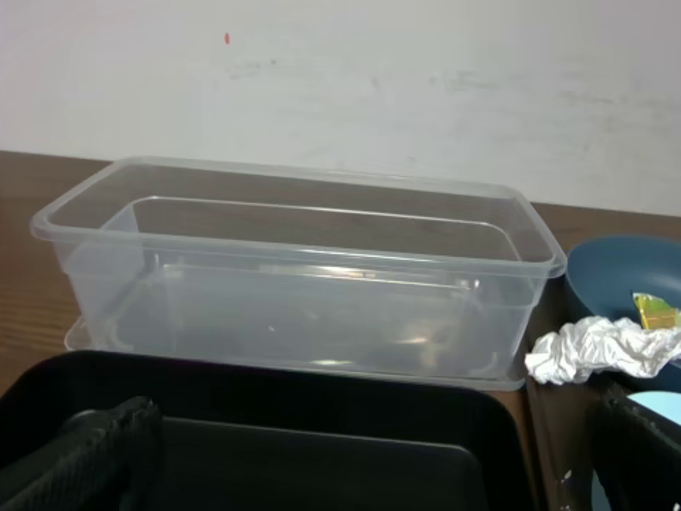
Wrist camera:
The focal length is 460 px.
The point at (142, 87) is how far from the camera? 23.6 inches
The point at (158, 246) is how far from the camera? 10.6 inches
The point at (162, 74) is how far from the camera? 23.1 inches
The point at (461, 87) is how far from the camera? 21.5 inches
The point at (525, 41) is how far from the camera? 20.2 inches
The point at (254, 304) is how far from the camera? 11.7 inches
